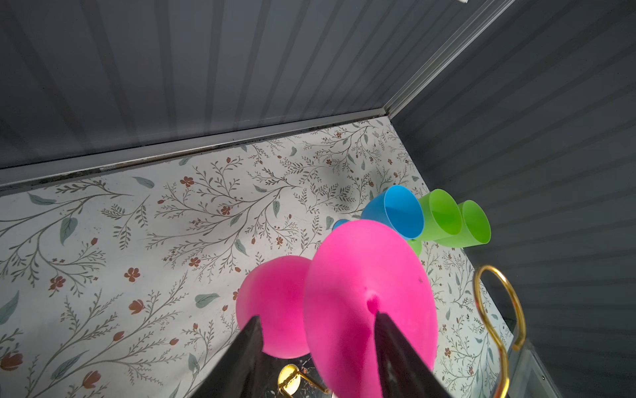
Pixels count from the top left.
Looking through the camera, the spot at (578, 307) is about 54.9 cm away.
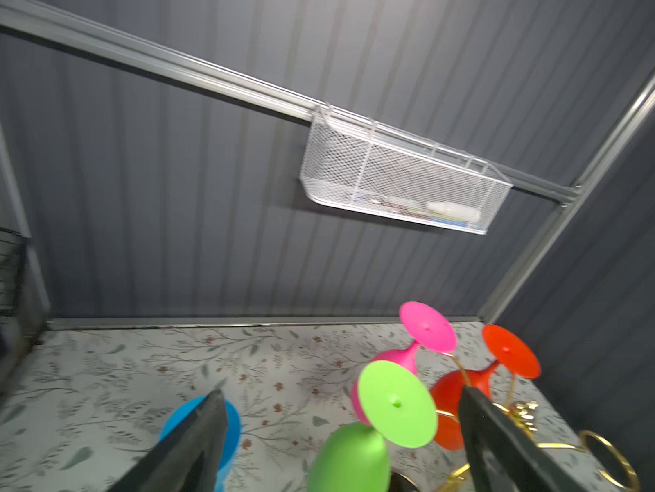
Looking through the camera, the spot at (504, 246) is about 80.8 cm away.
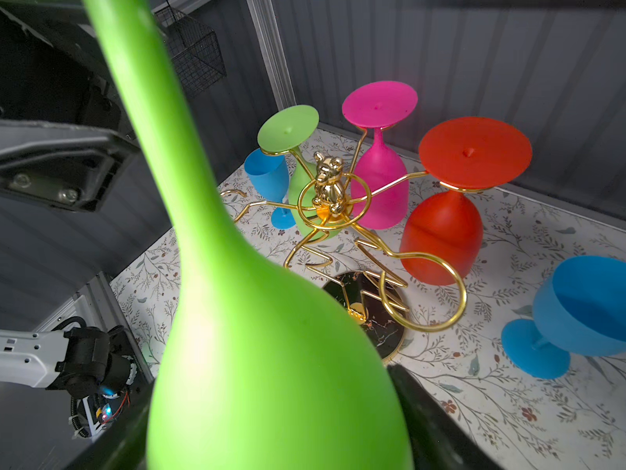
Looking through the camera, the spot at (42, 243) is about 53.8 cm away.
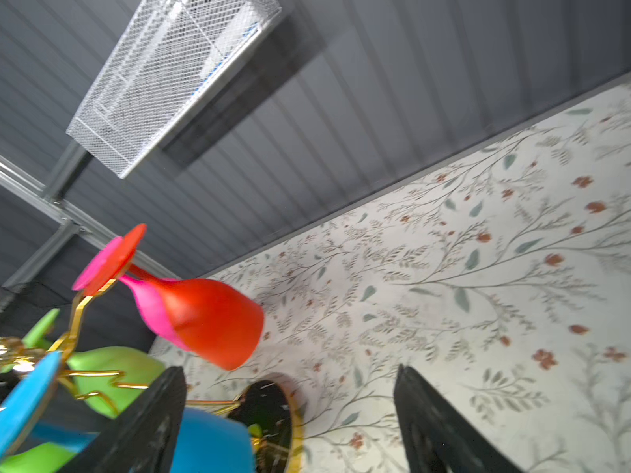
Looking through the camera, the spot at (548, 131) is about 41.9 cm away.
